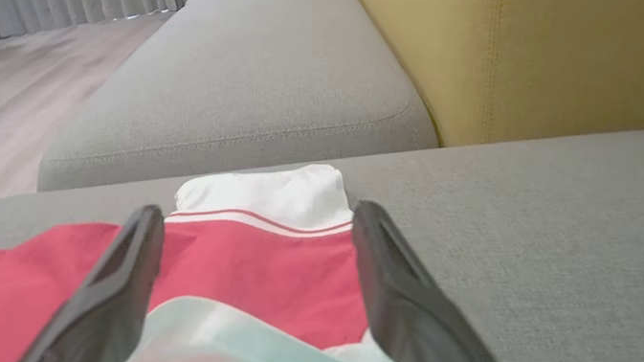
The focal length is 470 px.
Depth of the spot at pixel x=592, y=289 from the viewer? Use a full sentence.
The spot at pixel x=592, y=289 has a depth from the camera of 0.270 m.
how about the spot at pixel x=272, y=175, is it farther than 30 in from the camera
nope
